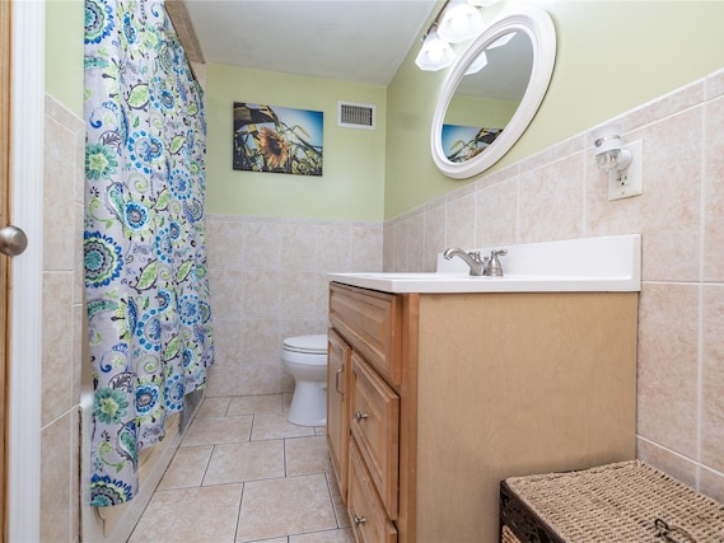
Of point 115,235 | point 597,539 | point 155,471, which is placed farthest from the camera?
point 155,471

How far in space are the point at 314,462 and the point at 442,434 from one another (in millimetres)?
1096

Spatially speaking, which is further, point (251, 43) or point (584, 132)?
point (251, 43)

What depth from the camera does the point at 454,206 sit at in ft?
4.75

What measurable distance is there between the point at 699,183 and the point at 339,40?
1.90 metres

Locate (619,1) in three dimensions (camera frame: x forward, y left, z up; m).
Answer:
(0.76, -0.58, 0.61)

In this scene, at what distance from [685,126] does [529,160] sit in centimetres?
40

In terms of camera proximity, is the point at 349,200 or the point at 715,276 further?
the point at 349,200

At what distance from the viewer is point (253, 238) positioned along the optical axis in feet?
7.24

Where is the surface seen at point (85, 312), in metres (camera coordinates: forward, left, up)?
(0.89, 0.76, -0.11)

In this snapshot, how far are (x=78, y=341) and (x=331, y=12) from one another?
183 cm

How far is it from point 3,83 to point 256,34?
165 cm

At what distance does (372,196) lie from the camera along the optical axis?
2401mm

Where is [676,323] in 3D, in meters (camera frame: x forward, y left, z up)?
(0.65, -0.60, -0.10)

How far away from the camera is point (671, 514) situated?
528 mm

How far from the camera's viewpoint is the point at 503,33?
1.14 metres

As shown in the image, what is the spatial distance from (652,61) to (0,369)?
4.56 ft

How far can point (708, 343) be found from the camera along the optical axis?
0.60 meters

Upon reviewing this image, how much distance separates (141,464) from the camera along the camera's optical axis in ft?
3.74

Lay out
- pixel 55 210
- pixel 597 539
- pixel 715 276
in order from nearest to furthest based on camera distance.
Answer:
pixel 597 539
pixel 715 276
pixel 55 210

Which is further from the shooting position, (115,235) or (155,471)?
(155,471)

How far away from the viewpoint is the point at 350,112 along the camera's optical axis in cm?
235

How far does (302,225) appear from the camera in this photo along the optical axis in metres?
2.27
